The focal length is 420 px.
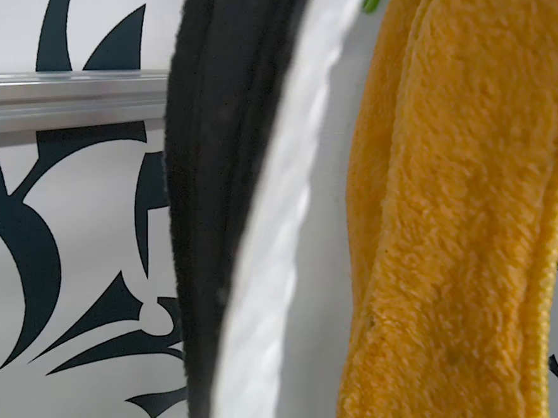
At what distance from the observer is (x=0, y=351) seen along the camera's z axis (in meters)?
0.331

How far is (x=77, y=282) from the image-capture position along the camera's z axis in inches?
14.45

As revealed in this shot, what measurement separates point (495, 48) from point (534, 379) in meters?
0.062

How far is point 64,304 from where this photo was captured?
0.364 meters

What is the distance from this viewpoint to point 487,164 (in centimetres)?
9.6

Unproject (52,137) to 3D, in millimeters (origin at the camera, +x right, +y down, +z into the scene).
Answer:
(-176, -52, 315)

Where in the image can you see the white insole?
(269, 300)

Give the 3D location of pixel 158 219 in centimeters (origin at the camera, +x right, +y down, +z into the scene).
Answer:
(-12.1, 1.0, 41.2)

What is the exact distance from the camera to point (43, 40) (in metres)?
0.290

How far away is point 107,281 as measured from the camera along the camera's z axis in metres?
0.391

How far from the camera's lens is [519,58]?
91 millimetres

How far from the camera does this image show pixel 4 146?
0.291 metres

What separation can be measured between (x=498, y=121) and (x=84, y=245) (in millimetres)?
349

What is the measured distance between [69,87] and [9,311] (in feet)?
0.613
